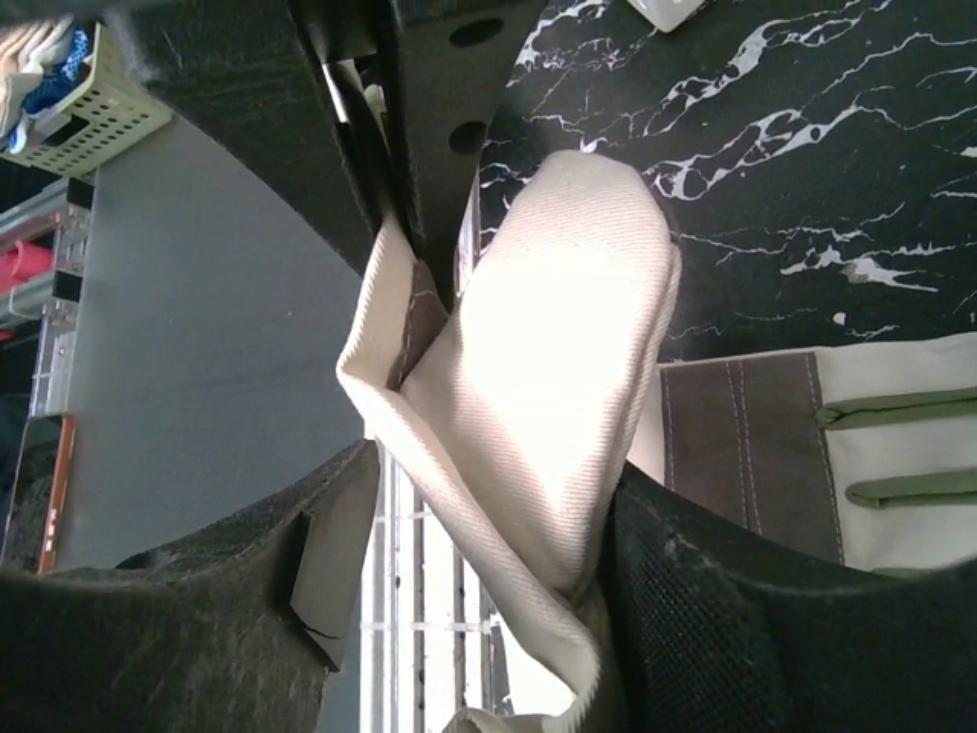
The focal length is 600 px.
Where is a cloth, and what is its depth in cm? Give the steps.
Location: (513, 451)
Edge pixels: (367, 422), (625, 455)
Apparent size = sqrt((625 - 367)^2 + (455 - 422)^2) = 260 px
Actual size ≈ 5.2 cm
Distance = focal length * actual size / apparent size = 600 * 5.2 / 260 = 12.0 cm
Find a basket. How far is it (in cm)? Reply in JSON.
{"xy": [119, 115], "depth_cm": 60.1}
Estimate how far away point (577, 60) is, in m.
0.38
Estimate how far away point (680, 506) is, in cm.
9.8
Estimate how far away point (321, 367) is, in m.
0.45
